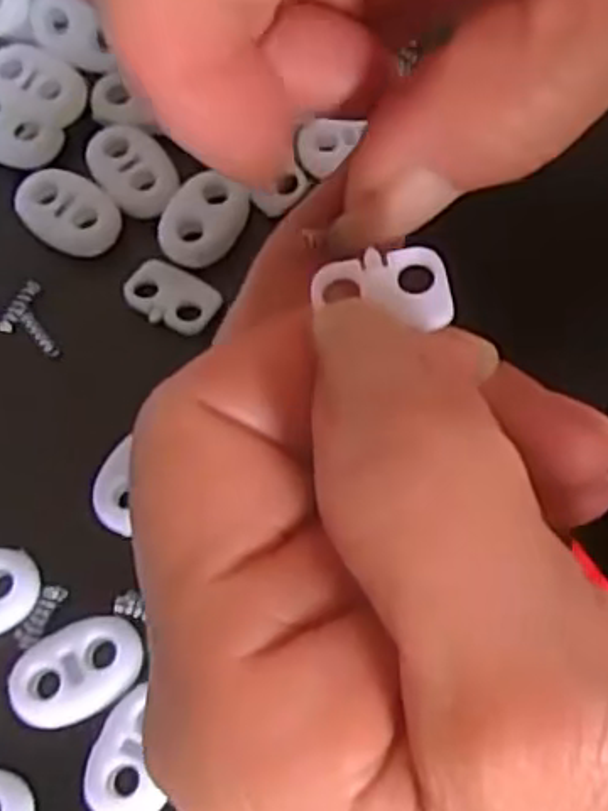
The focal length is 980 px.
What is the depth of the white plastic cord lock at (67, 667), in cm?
16.9
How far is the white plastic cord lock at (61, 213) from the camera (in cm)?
20.2
